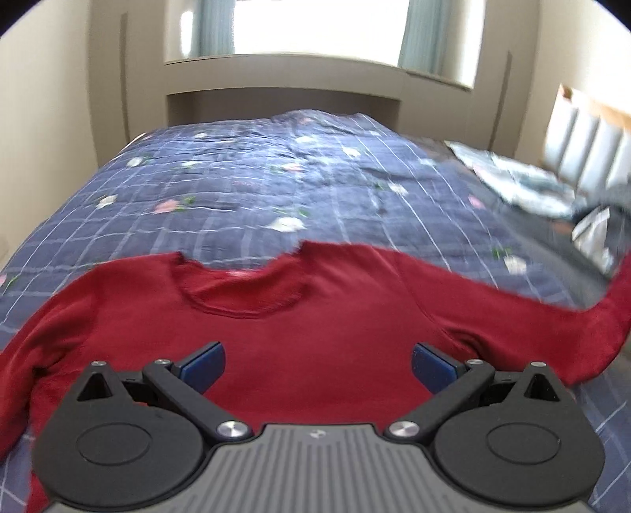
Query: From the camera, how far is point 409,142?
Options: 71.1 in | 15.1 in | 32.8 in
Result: 32.8 in
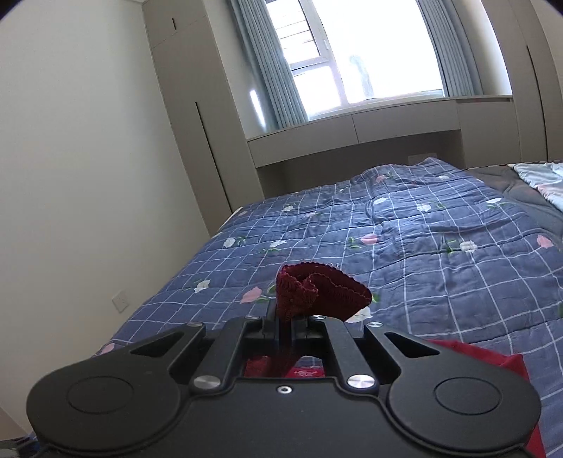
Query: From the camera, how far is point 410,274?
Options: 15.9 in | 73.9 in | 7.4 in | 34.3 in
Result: 15.9 in
